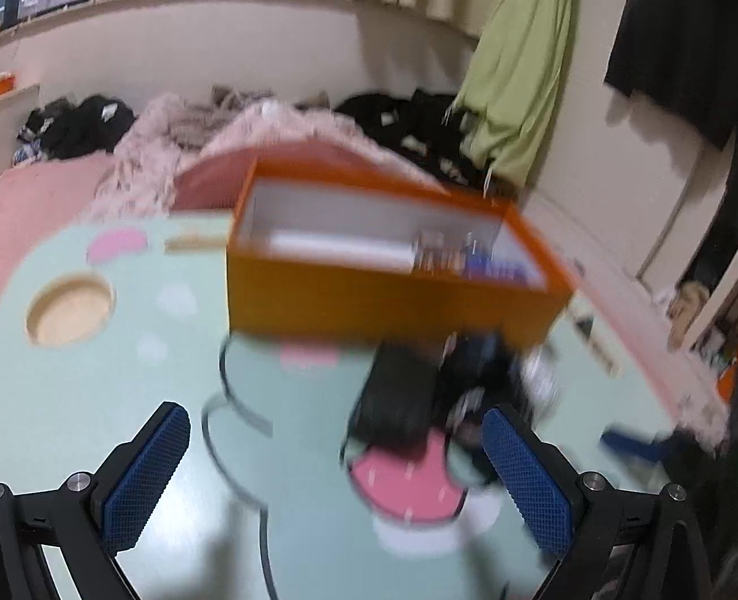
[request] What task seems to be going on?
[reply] The gripper seems to be sorting small items on a table into or out of an open box.
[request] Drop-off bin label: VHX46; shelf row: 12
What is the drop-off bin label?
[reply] The drop-off bin label is VHX46.
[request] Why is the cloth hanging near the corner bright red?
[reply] The cloth hanging near the corner is actually light green, not red.
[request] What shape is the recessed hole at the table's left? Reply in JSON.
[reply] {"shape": "round"}
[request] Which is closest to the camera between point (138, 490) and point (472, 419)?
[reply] Point (138, 490)
